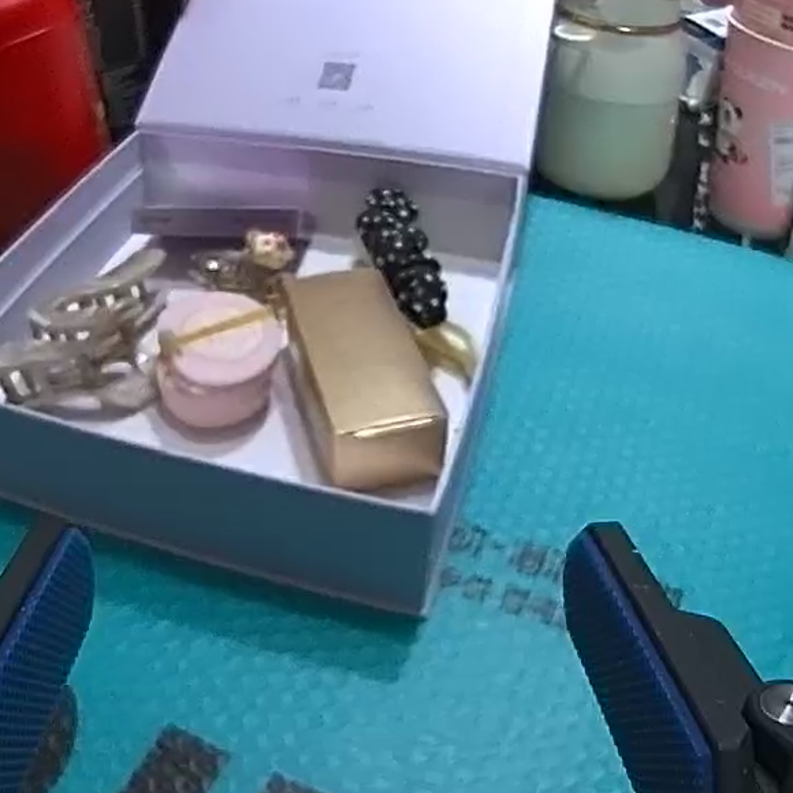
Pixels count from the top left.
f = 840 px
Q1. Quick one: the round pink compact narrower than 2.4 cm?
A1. No

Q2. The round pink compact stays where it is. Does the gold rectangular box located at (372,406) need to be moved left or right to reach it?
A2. left

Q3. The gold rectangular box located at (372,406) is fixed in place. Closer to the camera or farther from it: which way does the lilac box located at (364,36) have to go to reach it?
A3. closer

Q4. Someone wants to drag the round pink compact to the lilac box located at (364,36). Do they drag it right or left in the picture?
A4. right

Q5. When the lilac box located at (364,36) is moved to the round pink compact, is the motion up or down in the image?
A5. down

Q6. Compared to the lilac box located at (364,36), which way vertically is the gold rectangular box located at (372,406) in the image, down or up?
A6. down

